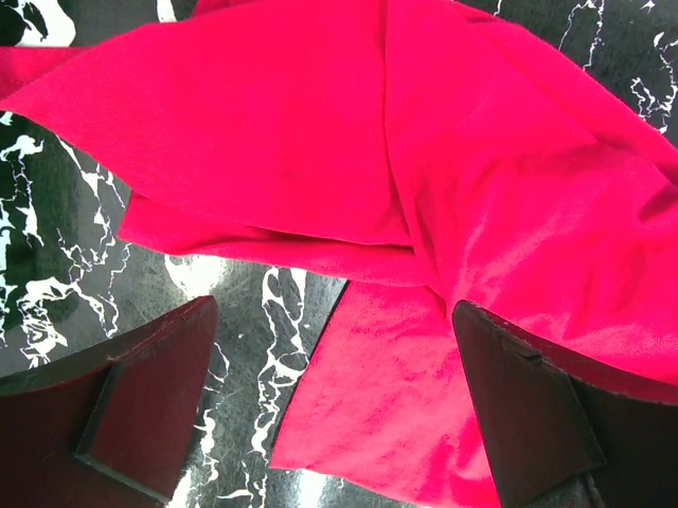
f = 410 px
What direction, left or right, puts the gripper in line with the red cloth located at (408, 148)?
A: right
B: left
Answer: A
Suppose you drive the end effector forward by 0.2 metres. Would you still come up short of the red cloth?
A: No
B: Yes
Answer: A
